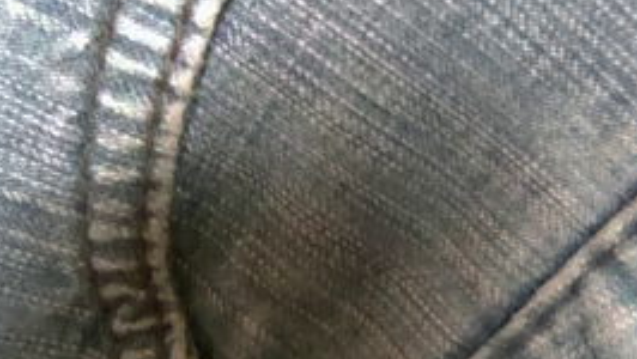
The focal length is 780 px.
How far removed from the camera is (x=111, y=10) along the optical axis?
8.7 cm

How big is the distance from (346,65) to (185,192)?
0.076 ft

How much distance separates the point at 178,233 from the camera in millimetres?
93

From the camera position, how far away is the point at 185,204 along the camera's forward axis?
0.09 meters

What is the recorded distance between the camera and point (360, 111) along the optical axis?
8.6 centimetres

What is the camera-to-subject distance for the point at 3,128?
8.9 centimetres

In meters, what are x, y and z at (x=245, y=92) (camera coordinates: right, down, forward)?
(-0.008, -0.009, 0.088)

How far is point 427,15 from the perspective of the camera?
0.08 metres

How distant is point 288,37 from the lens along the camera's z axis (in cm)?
8.7

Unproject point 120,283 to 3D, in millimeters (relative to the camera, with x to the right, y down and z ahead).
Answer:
(-22, 12, 93)

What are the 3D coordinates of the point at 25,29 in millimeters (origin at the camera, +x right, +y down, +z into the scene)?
(-30, -15, 88)

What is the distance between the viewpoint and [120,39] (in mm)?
87

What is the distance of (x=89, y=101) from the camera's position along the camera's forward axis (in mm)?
88
